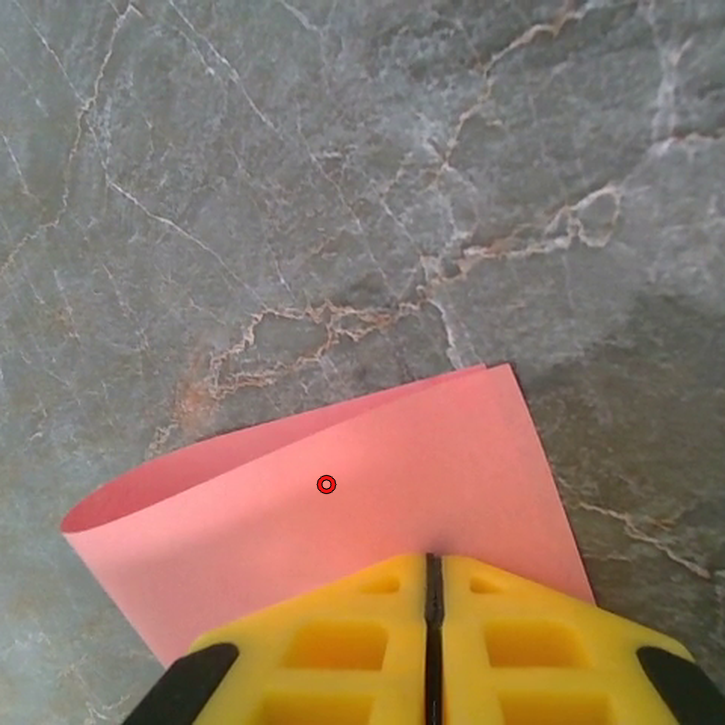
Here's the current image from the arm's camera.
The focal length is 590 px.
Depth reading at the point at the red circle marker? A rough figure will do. 9 cm
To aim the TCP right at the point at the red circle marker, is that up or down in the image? up
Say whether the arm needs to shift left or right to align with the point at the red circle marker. left
